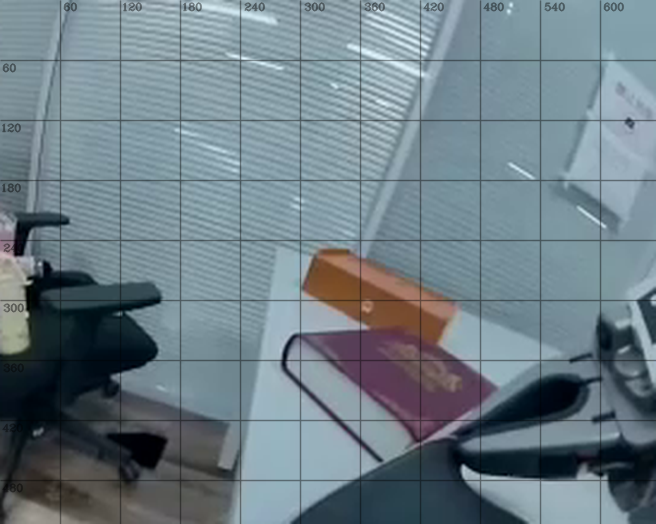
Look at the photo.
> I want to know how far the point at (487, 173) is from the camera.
about 114.2 cm
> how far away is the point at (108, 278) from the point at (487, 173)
about 127.6 cm
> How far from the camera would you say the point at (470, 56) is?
about 105.9 cm
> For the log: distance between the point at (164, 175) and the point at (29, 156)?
about 48.6 cm
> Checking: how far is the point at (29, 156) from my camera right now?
about 97.2 cm
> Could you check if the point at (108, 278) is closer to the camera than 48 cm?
no
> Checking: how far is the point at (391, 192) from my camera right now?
about 110.9 cm
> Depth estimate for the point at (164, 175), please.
about 104.8 cm
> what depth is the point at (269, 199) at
about 110.1 cm
